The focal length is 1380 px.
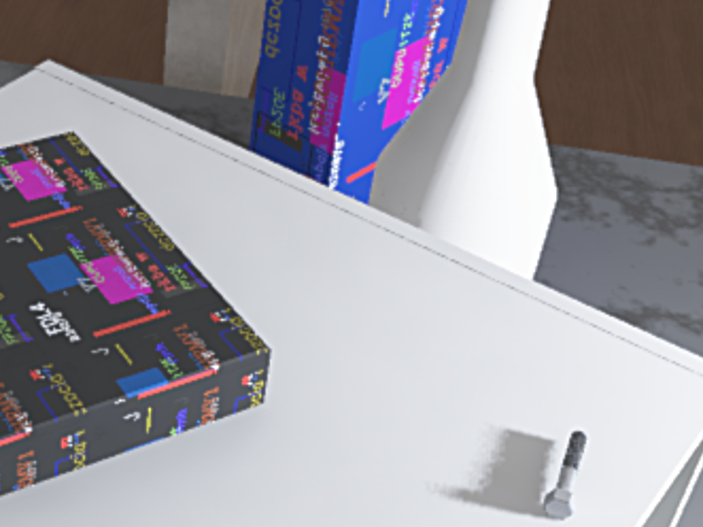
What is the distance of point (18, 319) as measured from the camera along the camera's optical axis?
39.8 cm

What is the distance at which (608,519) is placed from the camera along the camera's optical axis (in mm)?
403

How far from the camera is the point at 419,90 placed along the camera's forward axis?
2.673 ft

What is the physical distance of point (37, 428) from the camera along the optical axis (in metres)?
0.365

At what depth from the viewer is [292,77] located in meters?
0.771

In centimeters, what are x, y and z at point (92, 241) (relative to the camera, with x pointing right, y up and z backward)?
(-8.2, 0.7, -43.4)

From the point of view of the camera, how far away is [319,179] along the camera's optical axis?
31.05 inches

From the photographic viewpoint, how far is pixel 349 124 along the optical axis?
0.771m

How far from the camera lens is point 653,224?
0.933m

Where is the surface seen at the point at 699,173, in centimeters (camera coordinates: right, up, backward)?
(23.5, 6.0, -99.1)

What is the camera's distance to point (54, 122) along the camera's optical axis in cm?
52.9
